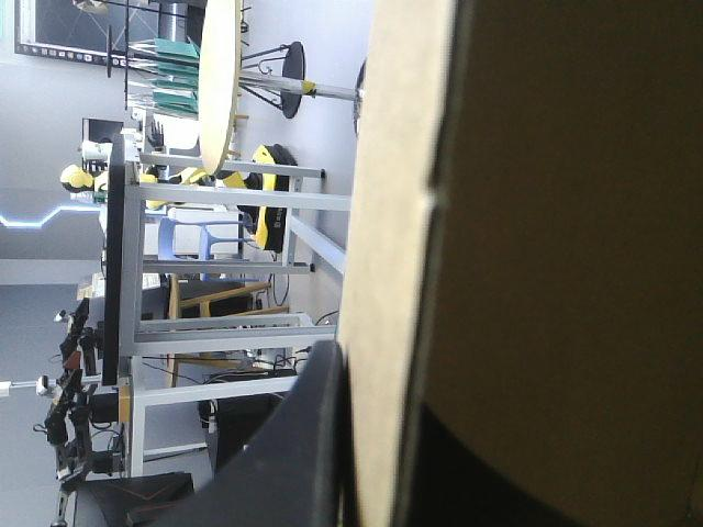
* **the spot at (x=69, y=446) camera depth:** 2.29 meters
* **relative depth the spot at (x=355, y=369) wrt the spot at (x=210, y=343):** -1.94 meters
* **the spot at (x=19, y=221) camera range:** 4.80 meters
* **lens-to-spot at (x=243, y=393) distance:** 2.14 meters
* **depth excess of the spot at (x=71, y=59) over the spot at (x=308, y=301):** 1.39 meters
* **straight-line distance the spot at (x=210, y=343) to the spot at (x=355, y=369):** 2.05 meters
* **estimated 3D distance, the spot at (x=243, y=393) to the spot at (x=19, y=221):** 3.70 meters
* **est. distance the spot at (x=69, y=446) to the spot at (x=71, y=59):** 3.58 meters
